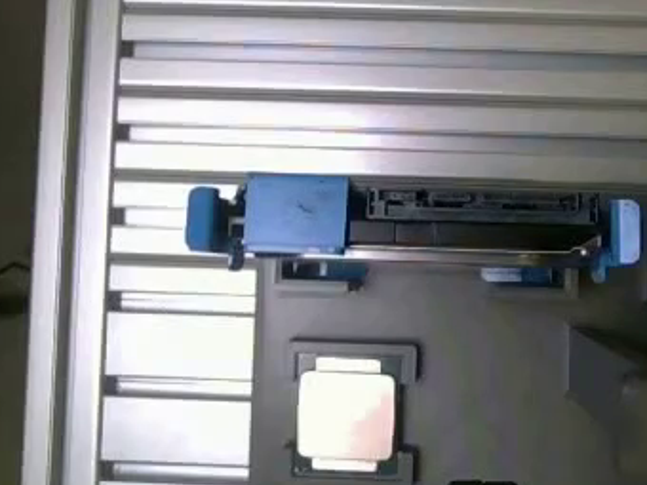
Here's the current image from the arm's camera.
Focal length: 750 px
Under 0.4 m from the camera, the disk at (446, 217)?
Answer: yes
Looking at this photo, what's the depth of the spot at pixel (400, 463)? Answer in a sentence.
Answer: The distance from the camera to the spot at pixel (400, 463) is 0.328 m.
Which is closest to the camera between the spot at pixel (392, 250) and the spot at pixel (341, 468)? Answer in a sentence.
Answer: Looking at the spot at pixel (392, 250) and the spot at pixel (341, 468), what sits nearer the lens is the spot at pixel (392, 250).
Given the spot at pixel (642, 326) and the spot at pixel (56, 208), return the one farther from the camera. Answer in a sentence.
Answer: Looking at the spot at pixel (642, 326) and the spot at pixel (56, 208), the one further back is the spot at pixel (56, 208).
